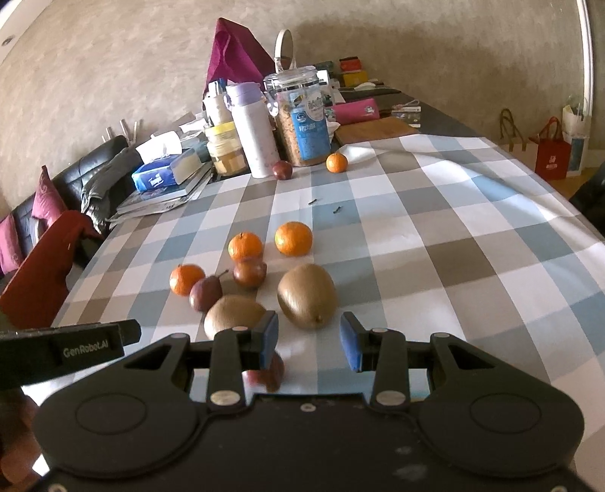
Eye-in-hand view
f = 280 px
Between the point at (194, 307) and the point at (188, 98), what's closest to the camera?
Answer:
the point at (194, 307)
What's the z-distance of the point at (495, 283) from the camera?
Answer:
23.3 centimetres
Which has more distance from the camera: the point at (148, 136) or the point at (392, 319)?
Answer:
the point at (148, 136)
Is the point at (307, 107) located more distant from the camera compared to the point at (84, 178)?
Answer:
nope
Distance between the point at (392, 319) and the point at (148, 136) please
Answer:
189.5 centimetres
Between the point at (84, 178) and the point at (495, 283), how far is it?
Answer:
217.8 centimetres
